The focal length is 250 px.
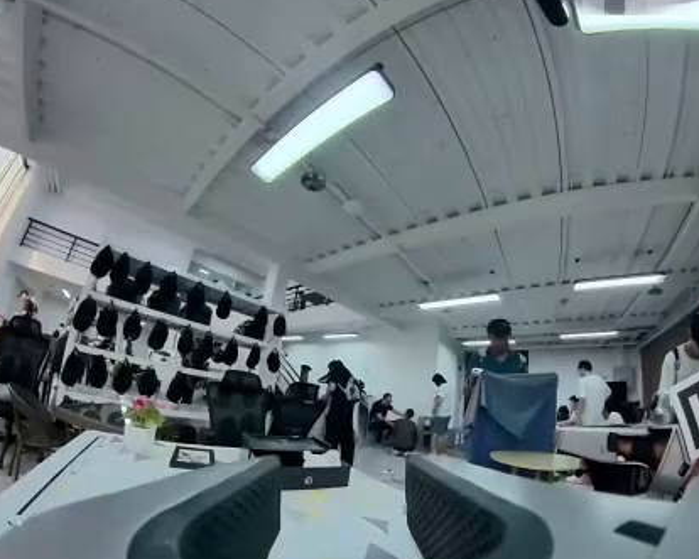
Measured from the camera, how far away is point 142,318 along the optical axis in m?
1.790

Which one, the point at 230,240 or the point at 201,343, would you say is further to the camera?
the point at 230,240

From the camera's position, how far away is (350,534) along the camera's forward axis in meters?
0.303

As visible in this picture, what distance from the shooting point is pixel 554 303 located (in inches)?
149.44

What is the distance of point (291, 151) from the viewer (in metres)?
1.725

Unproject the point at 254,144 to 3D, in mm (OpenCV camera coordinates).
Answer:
(-801, -1189, 2078)

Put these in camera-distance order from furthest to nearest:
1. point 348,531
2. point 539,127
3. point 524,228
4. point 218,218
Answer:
point 218,218 → point 524,228 → point 539,127 → point 348,531

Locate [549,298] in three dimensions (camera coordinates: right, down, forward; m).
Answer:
(3.295, 0.179, 3.631)

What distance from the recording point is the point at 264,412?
175.7 cm

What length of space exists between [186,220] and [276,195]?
1.127 m

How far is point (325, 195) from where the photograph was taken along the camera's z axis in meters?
2.611

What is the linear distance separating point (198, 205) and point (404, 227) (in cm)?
243.8

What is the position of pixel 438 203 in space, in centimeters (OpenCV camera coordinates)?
(86.9, -77.0, 249.0)

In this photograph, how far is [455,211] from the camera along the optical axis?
2550 mm

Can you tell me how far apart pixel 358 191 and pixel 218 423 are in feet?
7.711

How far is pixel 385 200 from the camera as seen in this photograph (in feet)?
8.441

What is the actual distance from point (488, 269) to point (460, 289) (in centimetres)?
77.2

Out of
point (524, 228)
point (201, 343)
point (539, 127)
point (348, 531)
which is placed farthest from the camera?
point (524, 228)

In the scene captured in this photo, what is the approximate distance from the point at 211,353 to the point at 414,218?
2460 mm

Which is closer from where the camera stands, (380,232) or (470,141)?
(470,141)

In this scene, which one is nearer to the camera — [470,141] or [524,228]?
[470,141]

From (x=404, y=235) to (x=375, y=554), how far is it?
2.867 meters

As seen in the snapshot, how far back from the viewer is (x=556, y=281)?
3256mm
